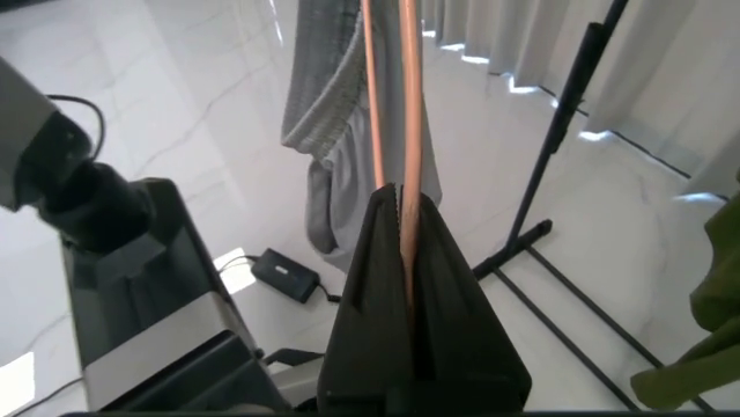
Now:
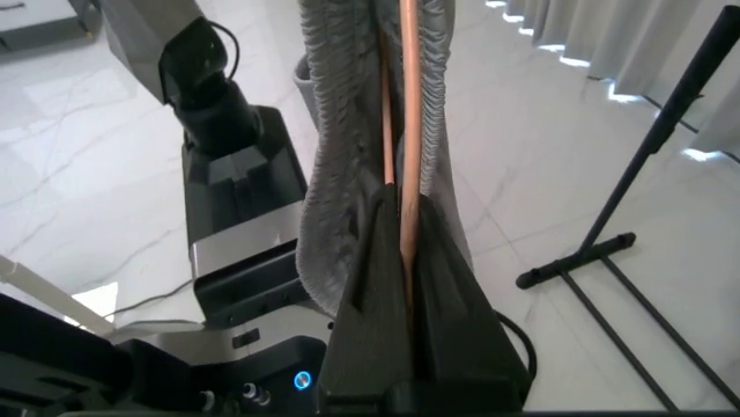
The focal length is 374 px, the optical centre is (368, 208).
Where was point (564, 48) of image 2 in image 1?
[464, 46]
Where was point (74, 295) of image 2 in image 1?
out of view
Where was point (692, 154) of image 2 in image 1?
[586, 136]
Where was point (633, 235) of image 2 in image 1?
[549, 222]
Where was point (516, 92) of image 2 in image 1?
[427, 95]
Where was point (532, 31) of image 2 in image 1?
[434, 33]
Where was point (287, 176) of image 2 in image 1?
[191, 264]
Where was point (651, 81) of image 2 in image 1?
[543, 73]
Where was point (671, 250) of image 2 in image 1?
[583, 230]
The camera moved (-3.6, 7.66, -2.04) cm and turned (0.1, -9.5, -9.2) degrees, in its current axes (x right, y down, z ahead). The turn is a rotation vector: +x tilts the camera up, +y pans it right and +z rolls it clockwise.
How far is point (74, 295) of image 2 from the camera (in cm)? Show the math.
Same point in image 1: out of view, so can't triangulate
Depth by eye ~ 122.9 cm
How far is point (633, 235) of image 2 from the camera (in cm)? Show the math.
Same point in image 1: (549, 222)
Lens distortion: small
Corrected for the turn = (549, 222) rotated by (-0.1, 9.5, 9.2) degrees = (627, 261)
Shift in y = 261 - 235 = 26 px
Pixels from centre = 261 - 208 = 53 px
Depth = (focal length * move down - pixels from centre * move ahead) / shift = (374 * 7.66 - 53 * (-2.04)) / 26 = (2864.84 - (-108.12)) / 26 = 2972.96 / 26 = 114.3 cm
